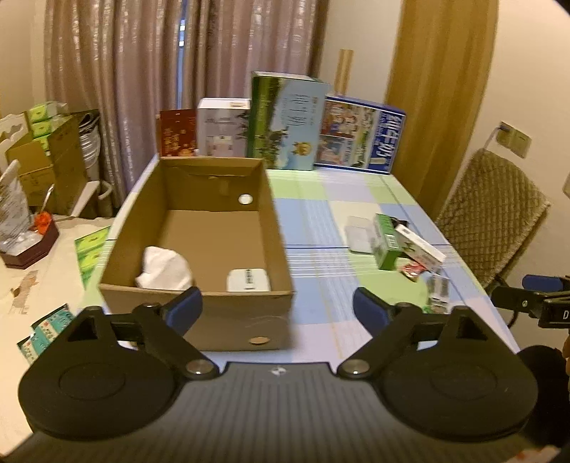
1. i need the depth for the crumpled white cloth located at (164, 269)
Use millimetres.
About 367 millimetres from the camera.
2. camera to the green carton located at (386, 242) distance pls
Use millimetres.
That's 478 millimetres.
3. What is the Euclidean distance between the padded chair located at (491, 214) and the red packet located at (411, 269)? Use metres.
approx 0.641 metres
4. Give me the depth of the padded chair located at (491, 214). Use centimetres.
Roughly 78.1 centimetres.
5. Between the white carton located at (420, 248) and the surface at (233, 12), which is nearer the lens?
That would be the white carton located at (420, 248).
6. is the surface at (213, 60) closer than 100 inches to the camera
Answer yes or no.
yes
